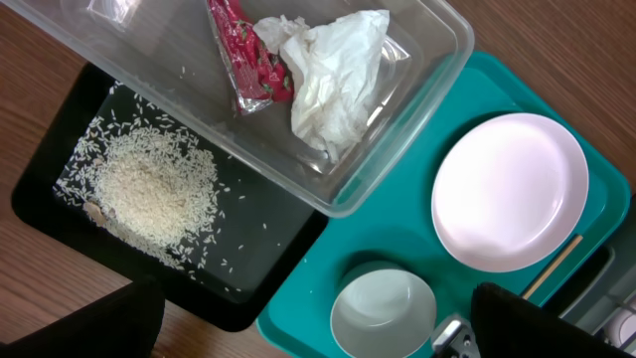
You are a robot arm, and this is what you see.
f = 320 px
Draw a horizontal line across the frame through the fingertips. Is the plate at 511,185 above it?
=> Yes.
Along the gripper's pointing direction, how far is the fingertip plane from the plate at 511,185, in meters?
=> 0.271 meters from the fingertips.
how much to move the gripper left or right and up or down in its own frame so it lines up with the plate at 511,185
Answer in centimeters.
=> It's 22.9 centimeters to the right and 10.2 centimeters down in the gripper's frame.
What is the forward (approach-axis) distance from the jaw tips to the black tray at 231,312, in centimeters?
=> Roughly 20.5 centimeters.
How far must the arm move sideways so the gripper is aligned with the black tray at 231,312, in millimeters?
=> Something like 105 millimeters to the left.
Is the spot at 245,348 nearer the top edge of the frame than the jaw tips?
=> No.
